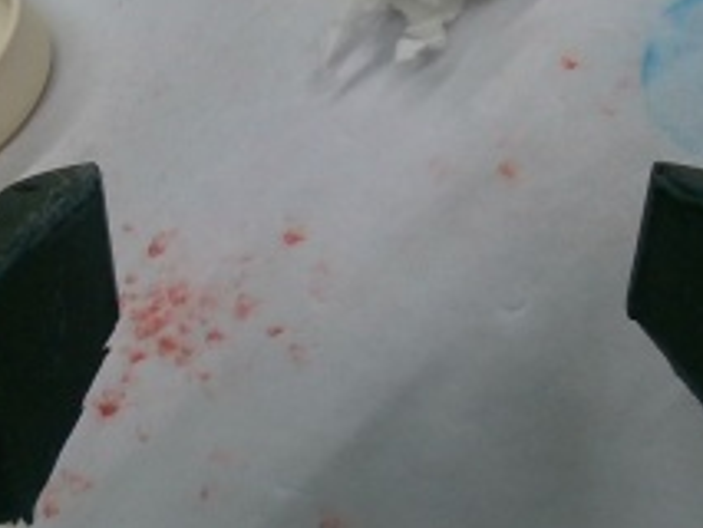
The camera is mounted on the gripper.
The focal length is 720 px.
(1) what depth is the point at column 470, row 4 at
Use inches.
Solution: Around 6.6 inches.
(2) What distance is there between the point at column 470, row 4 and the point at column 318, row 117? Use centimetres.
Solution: Around 4.5 centimetres.
